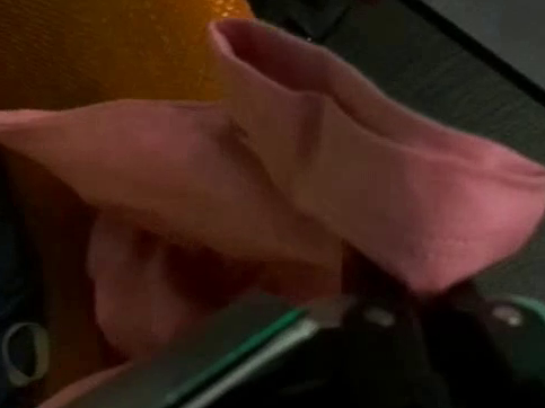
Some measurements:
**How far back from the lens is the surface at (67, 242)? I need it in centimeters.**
58.4 cm.

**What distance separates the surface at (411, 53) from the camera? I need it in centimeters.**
Approximately 119.7 cm.

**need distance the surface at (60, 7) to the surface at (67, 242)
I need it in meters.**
About 0.208 m apart.

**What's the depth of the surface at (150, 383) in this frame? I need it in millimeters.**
Somewhere near 107 mm.

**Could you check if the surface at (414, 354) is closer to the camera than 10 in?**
yes

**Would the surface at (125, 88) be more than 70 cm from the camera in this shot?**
no

